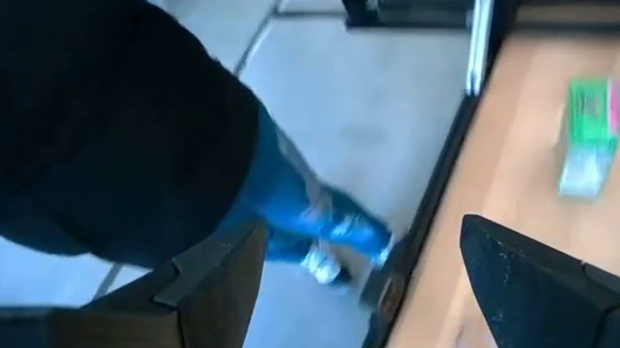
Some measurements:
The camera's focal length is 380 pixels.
Estimate the distance between the camera and the surface at (81,271). Tell me briefly.
=> 2.11 m, roughly.
What is the direct line distance between the surface at (504,1) and the surface at (352,54)? Tell me briefly.
=> My estimate is 1.48 m.
What is the distance between the camera and the surface at (333,295)? Tell me briefly.
=> 1.38 m or so.
